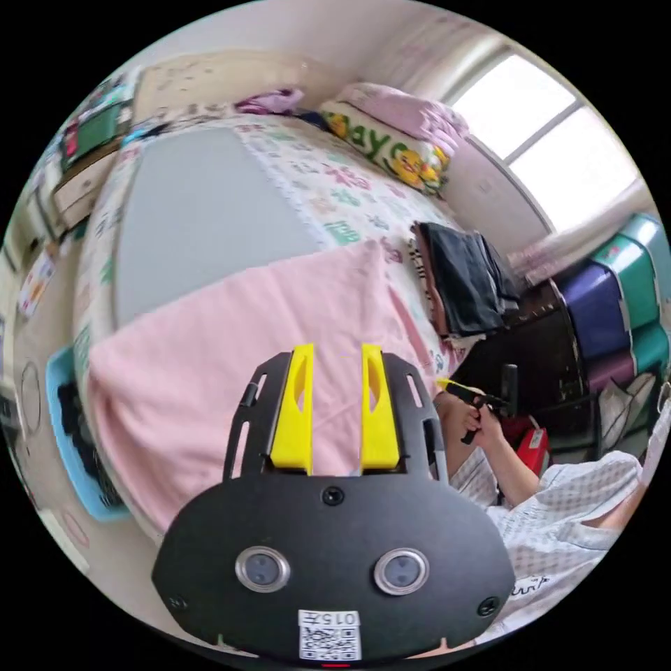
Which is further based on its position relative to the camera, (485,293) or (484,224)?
(484,224)

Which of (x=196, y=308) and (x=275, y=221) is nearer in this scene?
(x=196, y=308)

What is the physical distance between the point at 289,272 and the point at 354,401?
8.23 inches

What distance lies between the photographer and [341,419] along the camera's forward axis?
0.25 meters

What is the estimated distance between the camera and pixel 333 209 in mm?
433

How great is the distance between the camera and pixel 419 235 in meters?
0.45

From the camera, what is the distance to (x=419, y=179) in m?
0.73

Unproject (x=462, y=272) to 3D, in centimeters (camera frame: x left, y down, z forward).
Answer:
(-33.3, -18.4, 44.0)

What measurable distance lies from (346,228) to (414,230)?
201 millimetres

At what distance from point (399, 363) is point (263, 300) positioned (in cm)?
21.7

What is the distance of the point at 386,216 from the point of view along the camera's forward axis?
1.714 ft

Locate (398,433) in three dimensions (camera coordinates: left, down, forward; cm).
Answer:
(-2.3, 3.5, 6.8)

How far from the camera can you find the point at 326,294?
0.933ft

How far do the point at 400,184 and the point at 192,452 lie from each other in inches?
45.57

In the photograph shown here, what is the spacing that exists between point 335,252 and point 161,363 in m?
0.32

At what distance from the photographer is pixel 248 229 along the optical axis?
0.31m

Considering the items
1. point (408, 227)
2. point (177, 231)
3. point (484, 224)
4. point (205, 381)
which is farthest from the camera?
point (484, 224)

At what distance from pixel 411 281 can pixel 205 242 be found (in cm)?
45.2

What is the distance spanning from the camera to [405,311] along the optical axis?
38.2 cm

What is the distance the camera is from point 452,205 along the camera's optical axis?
92.6cm

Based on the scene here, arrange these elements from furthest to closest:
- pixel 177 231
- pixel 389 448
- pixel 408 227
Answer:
pixel 408 227, pixel 177 231, pixel 389 448

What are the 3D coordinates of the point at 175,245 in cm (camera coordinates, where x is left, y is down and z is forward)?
(27.8, -16.5, 24.4)

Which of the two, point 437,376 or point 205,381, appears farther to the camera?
point 437,376
